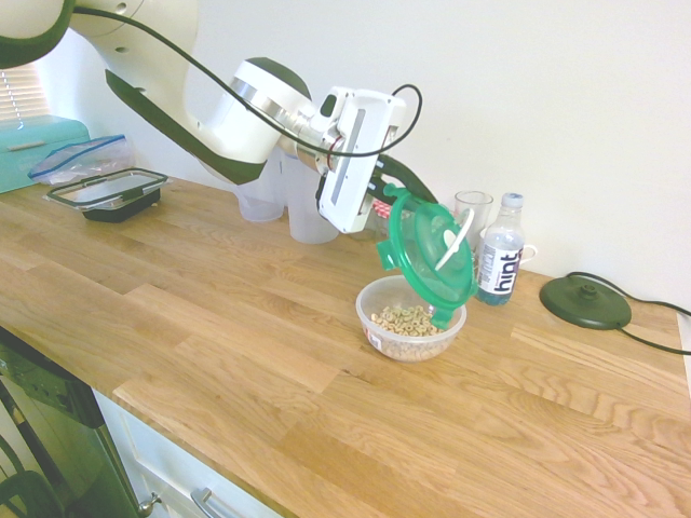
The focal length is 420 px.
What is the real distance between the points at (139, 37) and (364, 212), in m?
0.354
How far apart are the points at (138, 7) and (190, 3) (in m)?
0.057
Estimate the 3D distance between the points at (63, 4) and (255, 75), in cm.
32.7
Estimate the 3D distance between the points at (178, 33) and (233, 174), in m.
0.211
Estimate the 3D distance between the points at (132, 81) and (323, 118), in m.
0.253
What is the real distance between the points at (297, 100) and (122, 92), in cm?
24.0
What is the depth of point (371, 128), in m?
0.556
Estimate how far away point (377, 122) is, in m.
0.548
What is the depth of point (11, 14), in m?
0.215
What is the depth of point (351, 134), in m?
0.584
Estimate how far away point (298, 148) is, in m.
0.622
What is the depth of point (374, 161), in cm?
57.0
